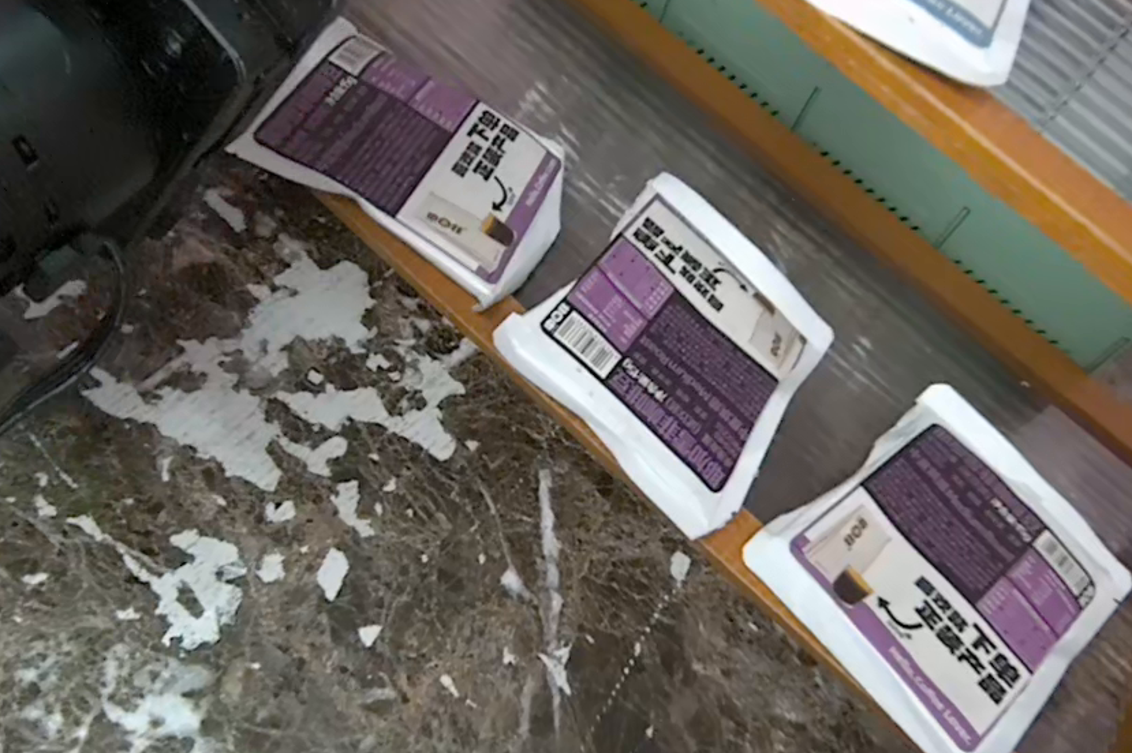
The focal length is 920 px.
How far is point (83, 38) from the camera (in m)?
0.194
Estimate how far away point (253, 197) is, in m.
0.354
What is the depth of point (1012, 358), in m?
0.402
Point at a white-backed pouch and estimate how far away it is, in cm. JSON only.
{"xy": [682, 338], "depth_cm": 32.5}
